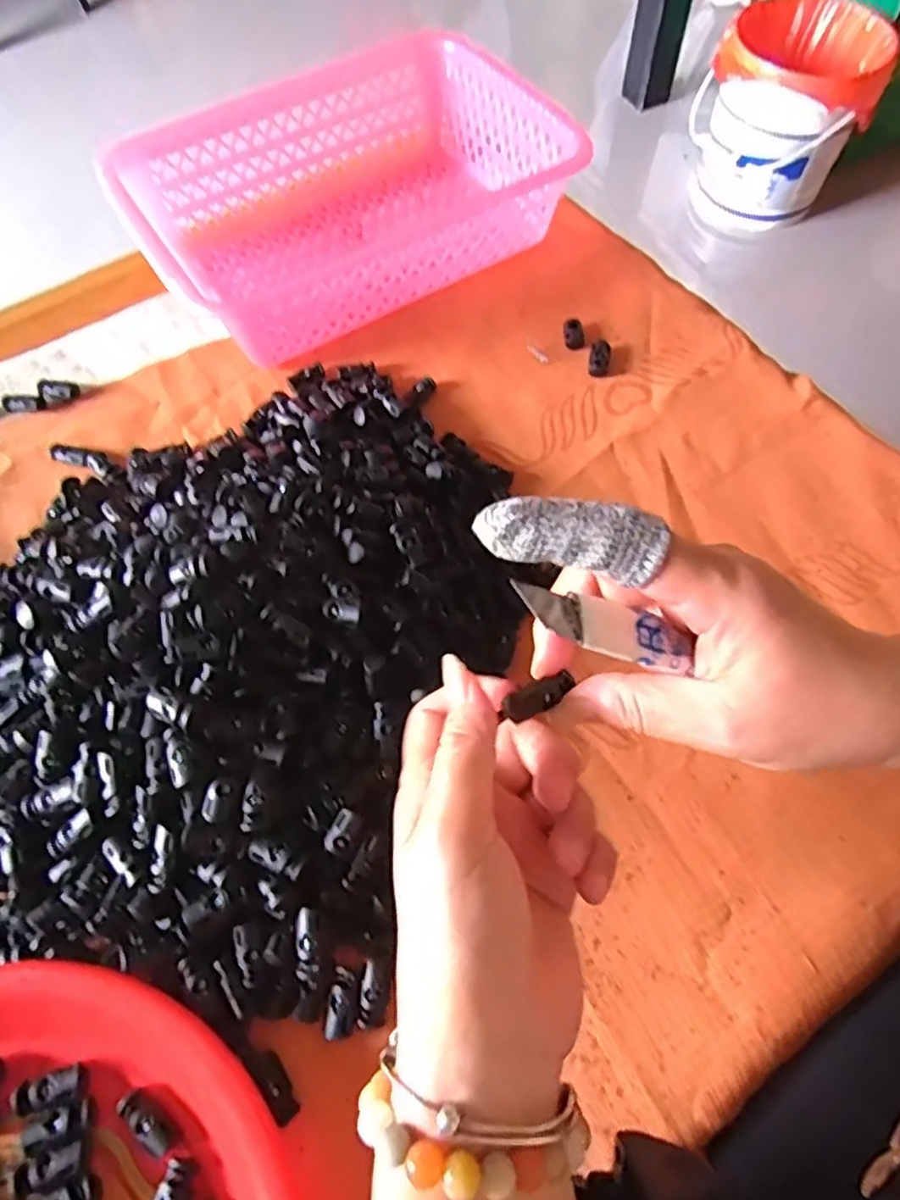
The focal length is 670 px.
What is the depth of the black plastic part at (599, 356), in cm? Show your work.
Edges: (601, 339), (598, 378)
Actual size: about 2.8 cm
Apparent size = sqrt((601 - 598)^2 + (378 - 339)^2) = 39 px
Distance from the camera = focal length * actual size / apparent size = 670 * 2.8 / 39 = 48.1 cm
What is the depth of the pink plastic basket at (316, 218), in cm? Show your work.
Edges: (157, 272), (540, 92)
Actual size: about 32.1 cm
Apparent size = sqrt((540 - 157)^2 + (272 - 92)^2) = 423 px
Distance from the camera = focal length * actual size / apparent size = 670 * 32.1 / 423 = 50.8 cm
